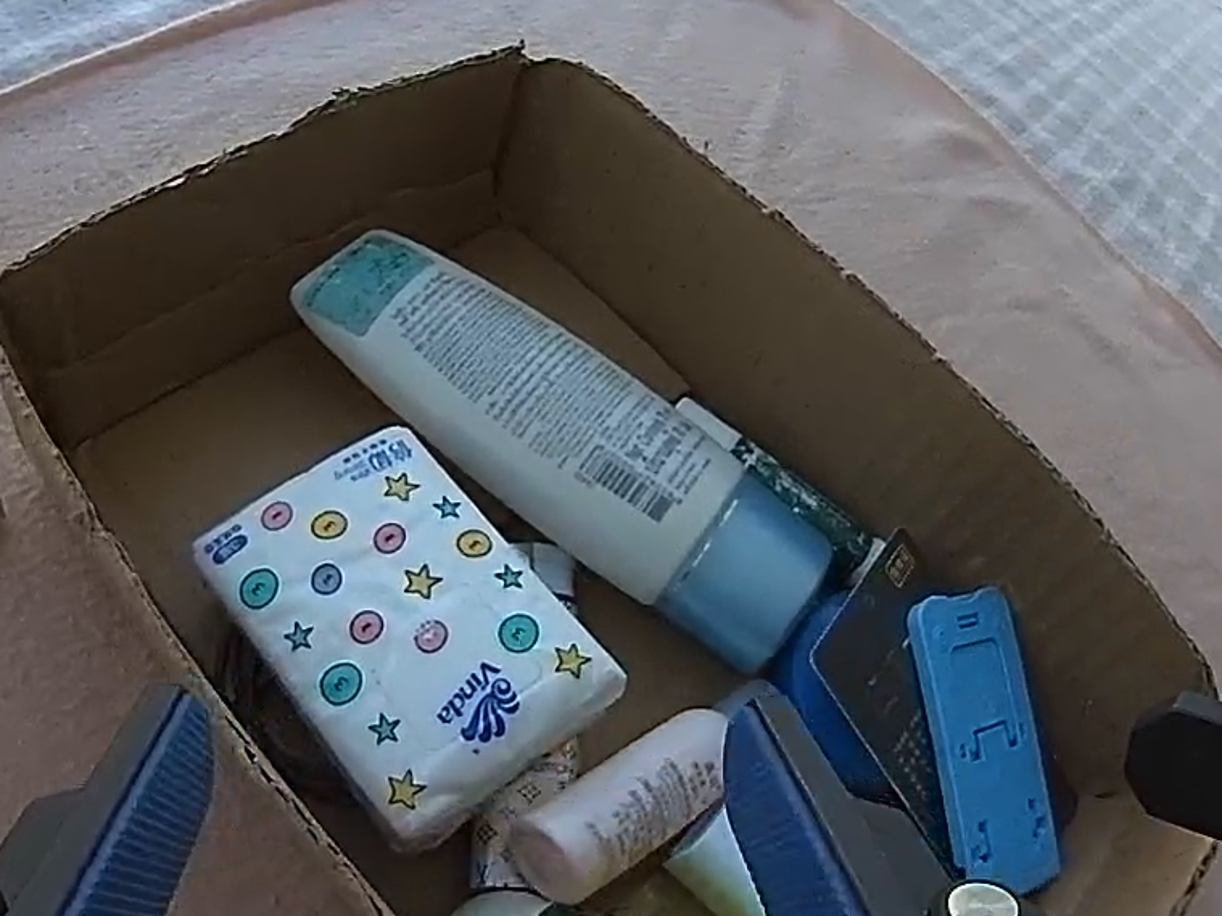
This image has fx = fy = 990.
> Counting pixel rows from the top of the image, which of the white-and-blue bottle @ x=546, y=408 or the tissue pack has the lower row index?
the white-and-blue bottle
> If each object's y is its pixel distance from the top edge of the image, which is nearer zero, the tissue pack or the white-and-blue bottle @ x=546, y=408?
the white-and-blue bottle
